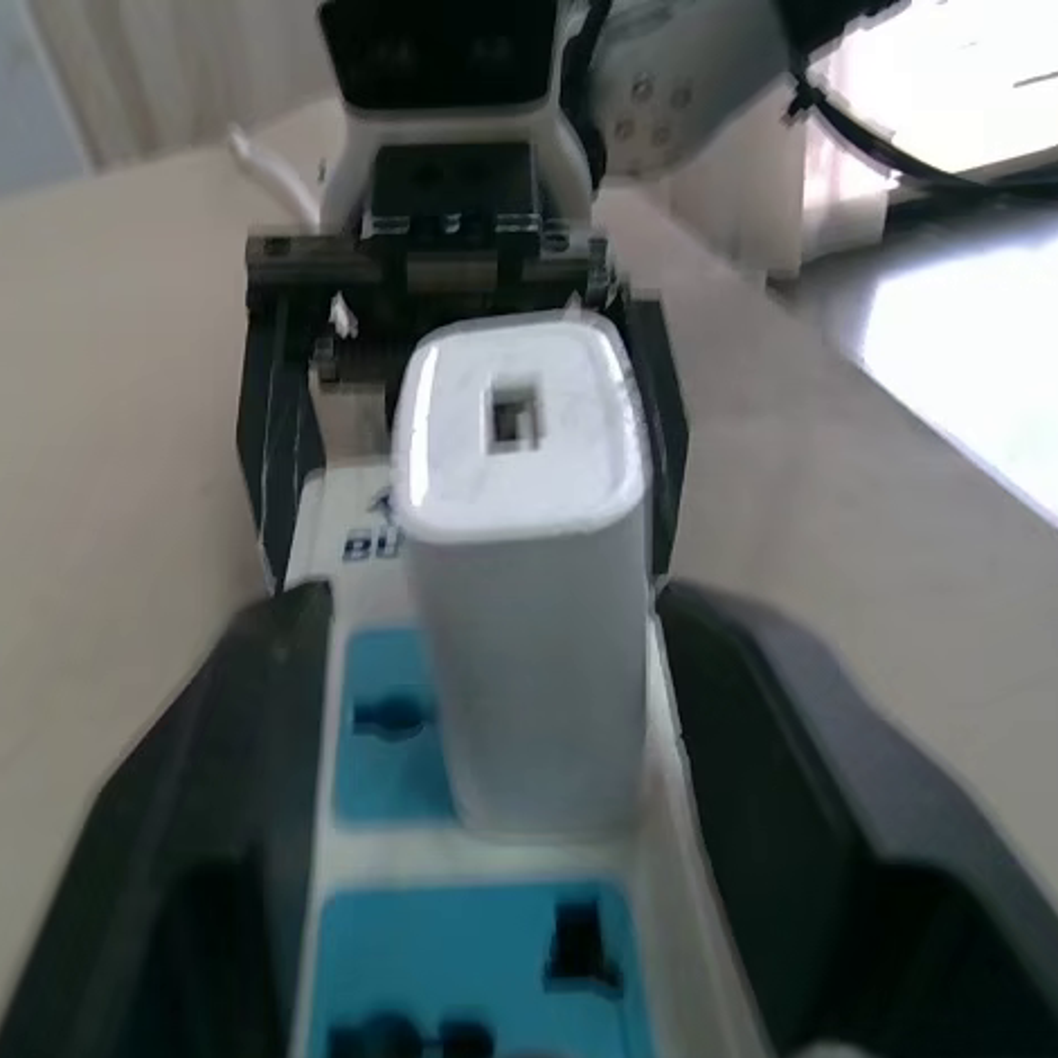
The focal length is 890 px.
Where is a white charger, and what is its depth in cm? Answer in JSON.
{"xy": [521, 577], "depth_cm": 8.4}
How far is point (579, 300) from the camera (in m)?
0.197
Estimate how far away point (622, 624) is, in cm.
8.8
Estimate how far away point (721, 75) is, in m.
0.240
